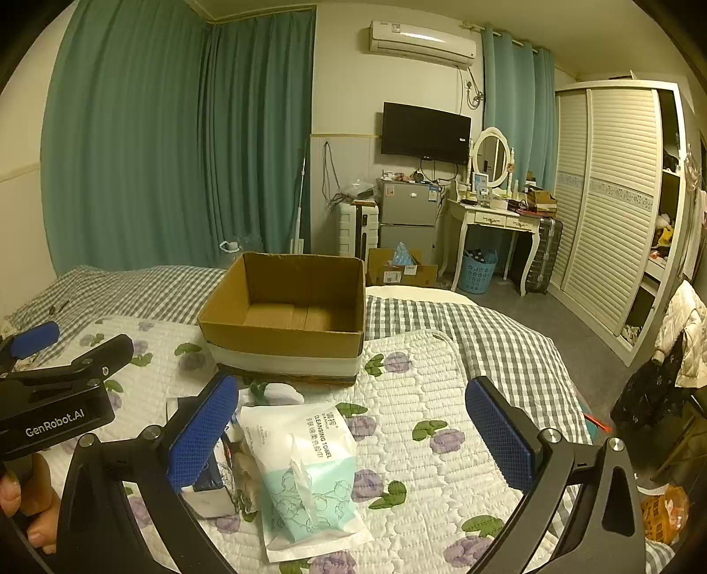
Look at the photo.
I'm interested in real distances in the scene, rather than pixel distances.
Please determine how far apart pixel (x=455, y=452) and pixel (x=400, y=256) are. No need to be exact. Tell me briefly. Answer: Close to 1.5 metres.
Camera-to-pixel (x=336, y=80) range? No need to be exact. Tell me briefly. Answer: 1.7 metres from the camera.
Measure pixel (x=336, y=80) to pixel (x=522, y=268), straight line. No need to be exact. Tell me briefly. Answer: Roughly 2.2 metres.
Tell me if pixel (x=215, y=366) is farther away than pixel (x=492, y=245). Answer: nope
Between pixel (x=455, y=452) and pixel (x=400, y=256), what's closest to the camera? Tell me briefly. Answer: Pixel (x=455, y=452) is closer to the camera.
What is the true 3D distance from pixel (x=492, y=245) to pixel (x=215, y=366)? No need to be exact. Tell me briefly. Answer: Straight line: 2.4 metres.
